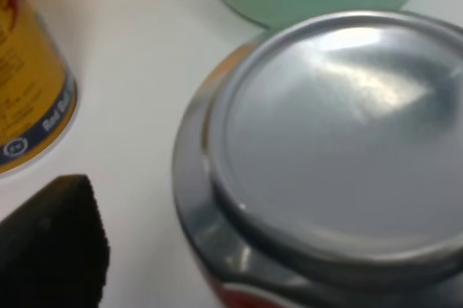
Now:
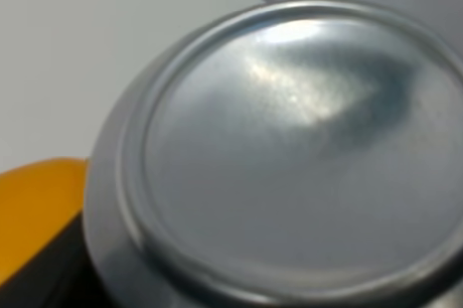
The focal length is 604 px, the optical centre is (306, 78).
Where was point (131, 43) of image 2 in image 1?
out of view
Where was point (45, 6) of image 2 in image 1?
out of view
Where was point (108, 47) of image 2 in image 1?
out of view
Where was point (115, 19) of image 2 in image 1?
out of view
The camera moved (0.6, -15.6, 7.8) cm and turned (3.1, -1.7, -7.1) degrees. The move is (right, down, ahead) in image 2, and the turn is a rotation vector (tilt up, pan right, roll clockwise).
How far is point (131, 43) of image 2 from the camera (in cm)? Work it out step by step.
Same point in image 1: out of view, so can't triangulate
Depth by eye: about 34.7 cm
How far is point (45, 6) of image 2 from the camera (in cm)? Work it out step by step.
Same point in image 1: out of view, so can't triangulate
Depth by eye: about 37.0 cm
